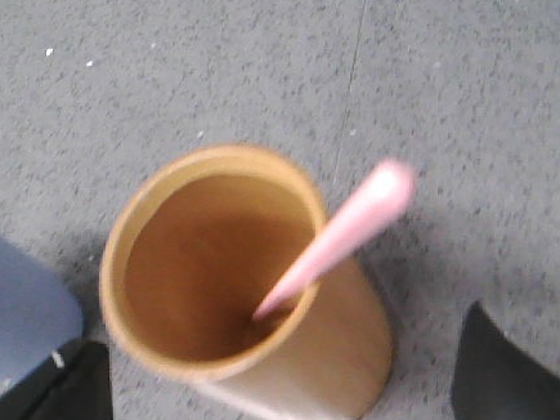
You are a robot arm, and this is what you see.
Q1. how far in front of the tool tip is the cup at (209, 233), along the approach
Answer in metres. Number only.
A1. 0.145

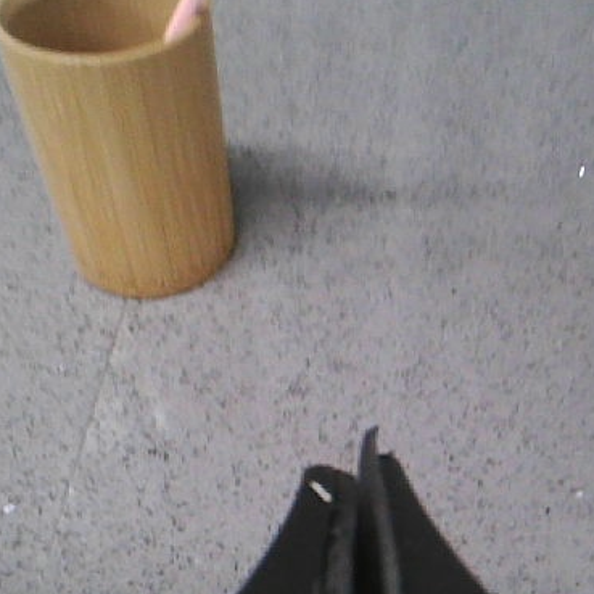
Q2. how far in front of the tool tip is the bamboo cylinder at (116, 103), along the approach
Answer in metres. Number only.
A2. 0.202

